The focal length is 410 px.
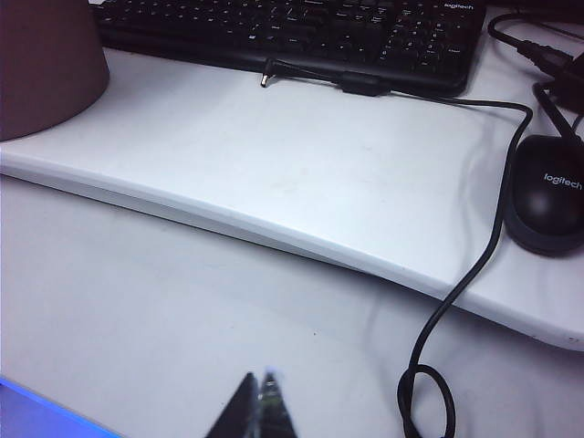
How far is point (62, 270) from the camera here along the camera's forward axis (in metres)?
0.324

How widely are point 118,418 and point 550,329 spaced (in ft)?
0.812

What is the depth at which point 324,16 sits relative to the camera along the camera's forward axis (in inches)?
17.22

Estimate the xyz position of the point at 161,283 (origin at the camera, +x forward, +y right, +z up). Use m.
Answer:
(0.311, -0.101, -0.049)

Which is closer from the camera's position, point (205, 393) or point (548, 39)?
point (205, 393)

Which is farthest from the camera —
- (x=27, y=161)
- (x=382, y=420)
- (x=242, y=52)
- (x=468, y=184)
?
(x=242, y=52)

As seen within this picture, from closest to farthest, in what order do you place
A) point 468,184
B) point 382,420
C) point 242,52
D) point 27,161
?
point 382,420 < point 468,184 < point 27,161 < point 242,52

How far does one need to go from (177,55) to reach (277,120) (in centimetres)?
16.6

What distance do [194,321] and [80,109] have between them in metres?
0.233

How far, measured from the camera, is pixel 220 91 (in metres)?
0.400

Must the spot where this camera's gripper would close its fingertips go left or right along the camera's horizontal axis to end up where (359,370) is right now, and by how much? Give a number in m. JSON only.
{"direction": "right", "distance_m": 0.048}

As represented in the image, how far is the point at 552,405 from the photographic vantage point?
234 millimetres

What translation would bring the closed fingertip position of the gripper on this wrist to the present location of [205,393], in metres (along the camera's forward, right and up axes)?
(0.158, -0.047, -0.070)

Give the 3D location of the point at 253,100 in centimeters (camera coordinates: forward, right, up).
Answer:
(38.6, -4.1, 10.9)

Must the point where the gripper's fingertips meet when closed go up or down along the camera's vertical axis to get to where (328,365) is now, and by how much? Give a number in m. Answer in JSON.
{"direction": "down", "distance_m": 0.055}

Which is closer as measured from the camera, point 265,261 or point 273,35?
point 265,261

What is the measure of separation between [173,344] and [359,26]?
1.125 ft

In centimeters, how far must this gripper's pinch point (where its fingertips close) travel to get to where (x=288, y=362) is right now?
17.6

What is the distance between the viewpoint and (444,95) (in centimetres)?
36.8

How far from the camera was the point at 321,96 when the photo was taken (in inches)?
15.14

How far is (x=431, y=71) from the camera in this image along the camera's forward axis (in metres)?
0.368

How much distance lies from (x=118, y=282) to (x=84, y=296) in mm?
25

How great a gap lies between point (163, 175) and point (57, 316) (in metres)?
0.125

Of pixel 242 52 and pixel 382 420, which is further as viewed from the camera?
pixel 242 52

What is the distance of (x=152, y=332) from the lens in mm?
283

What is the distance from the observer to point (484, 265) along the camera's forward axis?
235 mm

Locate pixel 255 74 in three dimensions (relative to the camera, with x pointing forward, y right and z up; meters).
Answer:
(0.421, -0.043, 0.145)
